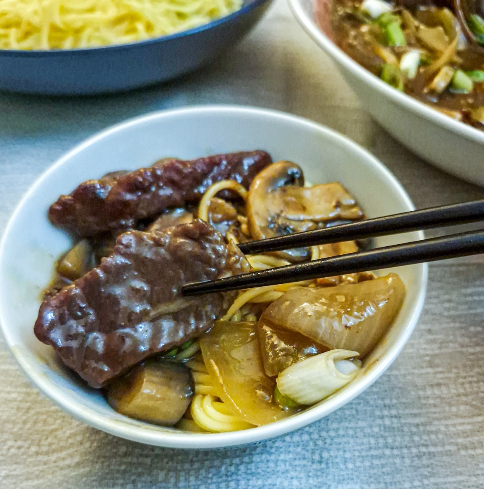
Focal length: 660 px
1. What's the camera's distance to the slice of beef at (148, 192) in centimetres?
19.1
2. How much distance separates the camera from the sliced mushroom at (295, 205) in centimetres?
19.7
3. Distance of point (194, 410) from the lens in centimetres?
16.0
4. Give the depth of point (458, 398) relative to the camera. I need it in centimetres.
17.6
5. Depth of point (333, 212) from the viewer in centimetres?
19.5
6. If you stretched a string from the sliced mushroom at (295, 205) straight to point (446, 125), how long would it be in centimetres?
4.9
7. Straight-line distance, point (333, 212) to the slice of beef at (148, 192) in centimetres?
5.5
